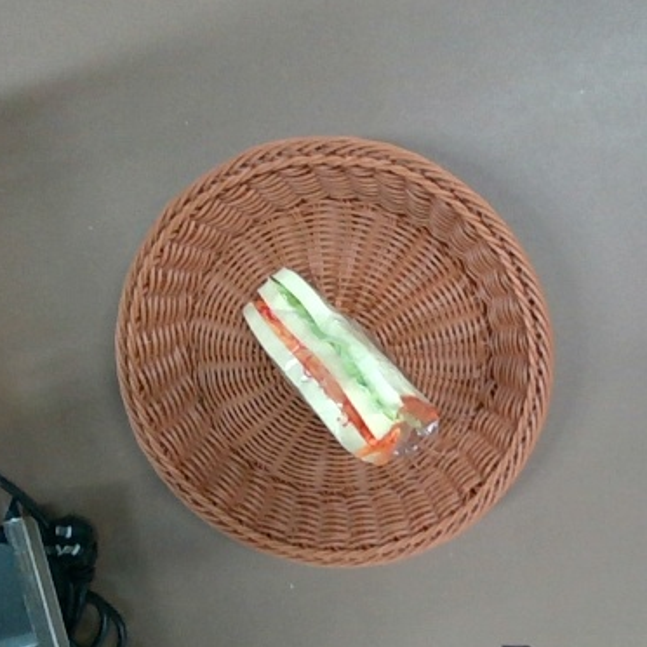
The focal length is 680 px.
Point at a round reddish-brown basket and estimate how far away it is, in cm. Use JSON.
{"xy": [190, 439], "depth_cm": 49.7}
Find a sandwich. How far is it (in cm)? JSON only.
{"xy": [341, 369], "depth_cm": 41.2}
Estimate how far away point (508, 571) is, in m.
0.55
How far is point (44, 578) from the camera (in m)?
0.46
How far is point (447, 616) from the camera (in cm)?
55.9
